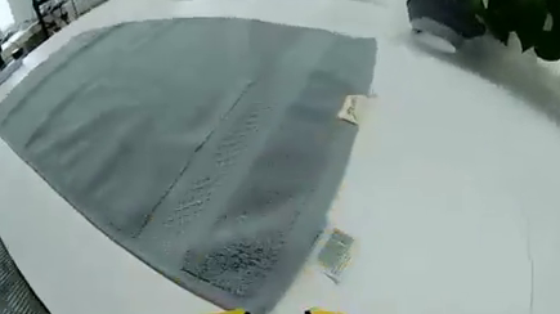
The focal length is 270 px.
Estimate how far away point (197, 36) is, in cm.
33.3
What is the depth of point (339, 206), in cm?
16.5
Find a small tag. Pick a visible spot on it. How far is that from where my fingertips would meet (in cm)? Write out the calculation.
Where the fingertips would meet: pixel (291, 301), depth ≈ 12.8 cm
Small tag: pixel (336, 252), depth ≈ 14.8 cm
Forward = object depth - fingertip depth = 14.8 - 12.8 = 2.0 cm
Right of the fingertips ≈ 2.7 cm
Down from the fingertips ≈ -2.0 cm
Distance = √(forward² + right² + down²) = √(2.0² + 2.7² + (-2.0)²) = 3.9 cm
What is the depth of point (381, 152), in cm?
18.7
